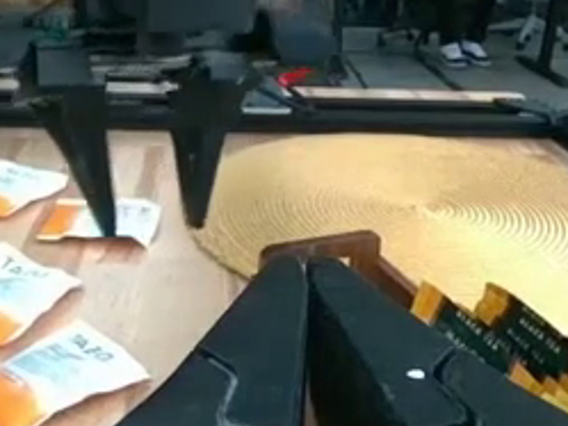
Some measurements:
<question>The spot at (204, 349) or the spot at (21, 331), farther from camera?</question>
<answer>The spot at (21, 331).</answer>
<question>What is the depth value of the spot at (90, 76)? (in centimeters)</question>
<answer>31.1 centimeters.</answer>
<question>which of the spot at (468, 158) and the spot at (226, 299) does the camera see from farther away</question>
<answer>The spot at (468, 158).</answer>
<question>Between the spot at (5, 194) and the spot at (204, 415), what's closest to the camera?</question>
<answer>The spot at (204, 415).</answer>
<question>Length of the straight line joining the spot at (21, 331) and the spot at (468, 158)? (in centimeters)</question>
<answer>44.6 centimeters.</answer>
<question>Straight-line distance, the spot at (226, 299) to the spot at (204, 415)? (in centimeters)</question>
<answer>38.1 centimeters.</answer>
